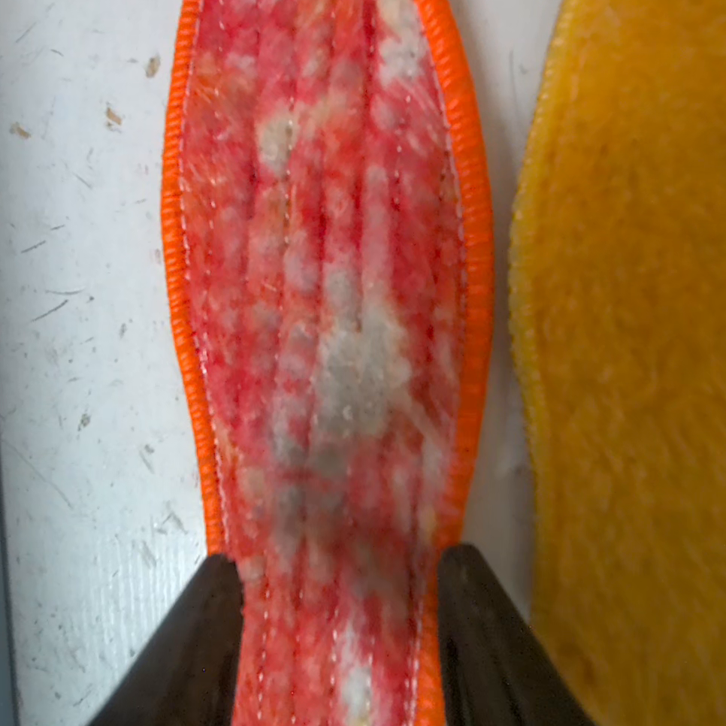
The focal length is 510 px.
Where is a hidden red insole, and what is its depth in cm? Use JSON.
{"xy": [327, 185], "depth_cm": 10.1}
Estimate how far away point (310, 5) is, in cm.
9.9
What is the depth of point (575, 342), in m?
0.089
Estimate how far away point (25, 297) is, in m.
0.146
